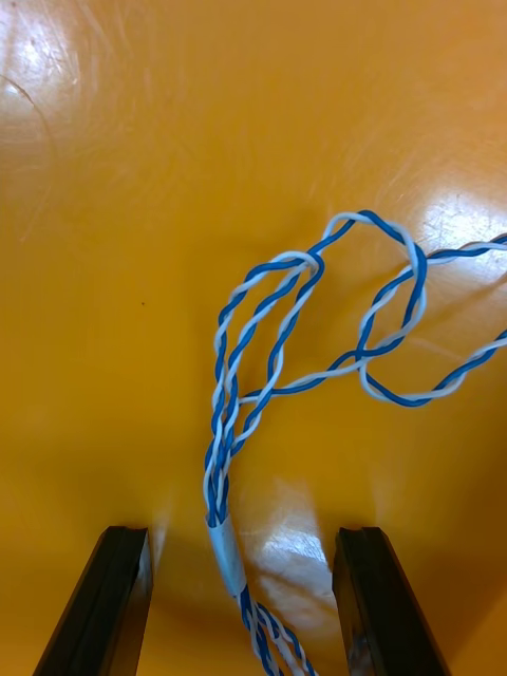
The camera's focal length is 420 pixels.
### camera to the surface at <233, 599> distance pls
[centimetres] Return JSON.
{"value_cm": 10.7}

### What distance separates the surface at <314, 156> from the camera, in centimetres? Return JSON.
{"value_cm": 7.7}

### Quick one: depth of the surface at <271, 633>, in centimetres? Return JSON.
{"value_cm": 10.7}

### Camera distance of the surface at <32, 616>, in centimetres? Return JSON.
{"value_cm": 10.7}

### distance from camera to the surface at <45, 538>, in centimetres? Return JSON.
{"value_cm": 10.0}

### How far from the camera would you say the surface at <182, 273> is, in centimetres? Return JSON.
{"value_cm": 8.3}

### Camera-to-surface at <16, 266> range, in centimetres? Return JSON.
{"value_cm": 8.1}

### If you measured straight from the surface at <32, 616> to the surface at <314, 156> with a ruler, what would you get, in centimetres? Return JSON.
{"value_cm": 12.9}

